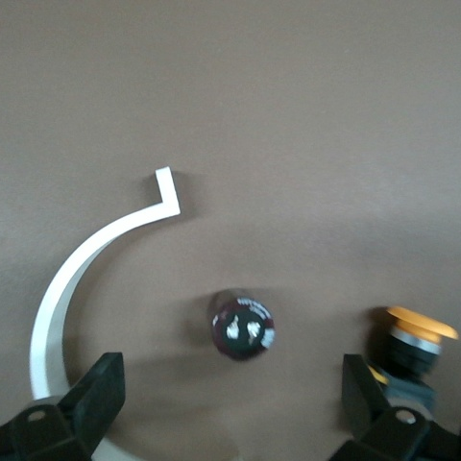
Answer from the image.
With x increasing rightward in the image, would sorting the list [the white curved clip seen at (72, 279), the orange-capped button seen at (414, 347)] by ascending x leave it unchanged? Return JSON.

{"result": "yes"}

Trimming a strip off just one side edge, which side, left or right, would you crop to cut out the orange-capped button seen at (414, 347) but keep the capacitor seen at (241, 327)? Return JSON.

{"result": "right"}

Pushed sideways the long way to the frame's border, which border does the white curved clip seen at (72, 279) hit, right or left? Return JSON.

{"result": "right"}

